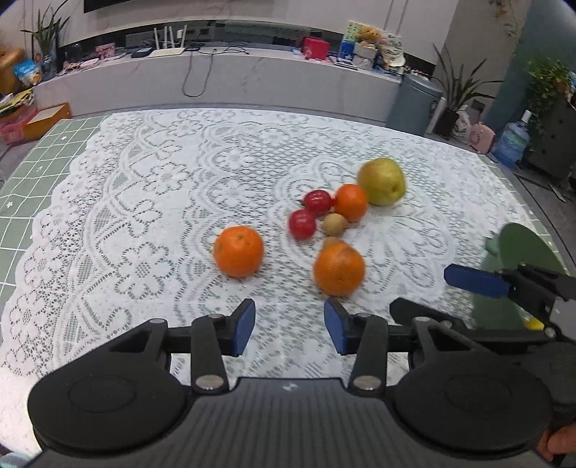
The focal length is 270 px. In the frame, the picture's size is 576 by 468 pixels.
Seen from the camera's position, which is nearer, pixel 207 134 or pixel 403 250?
pixel 403 250

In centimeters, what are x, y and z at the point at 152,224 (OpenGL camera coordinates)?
(-15.1, 1.7, -27.0)

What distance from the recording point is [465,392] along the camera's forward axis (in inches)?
1.79

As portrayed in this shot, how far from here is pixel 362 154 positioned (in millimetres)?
436

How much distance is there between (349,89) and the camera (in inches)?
55.09

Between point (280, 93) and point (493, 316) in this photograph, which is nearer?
point (493, 316)

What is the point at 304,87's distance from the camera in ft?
4.514

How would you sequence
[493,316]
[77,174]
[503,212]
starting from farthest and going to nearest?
[503,212] → [77,174] → [493,316]

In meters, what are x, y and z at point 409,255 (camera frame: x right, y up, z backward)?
(0.145, -0.019, -0.302)

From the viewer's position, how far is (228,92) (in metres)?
1.339

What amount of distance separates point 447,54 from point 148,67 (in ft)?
6.524

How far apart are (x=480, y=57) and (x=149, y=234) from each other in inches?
94.46

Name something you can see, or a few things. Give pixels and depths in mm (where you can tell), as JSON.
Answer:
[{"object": "green bowl", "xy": [522, 252]}, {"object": "counter", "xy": [144, 202], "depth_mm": 289}]

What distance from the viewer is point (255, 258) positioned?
0.772 ft

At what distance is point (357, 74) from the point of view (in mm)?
1322

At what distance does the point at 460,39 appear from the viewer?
124.1cm

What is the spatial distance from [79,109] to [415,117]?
2.086 m

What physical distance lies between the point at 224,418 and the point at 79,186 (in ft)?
1.282
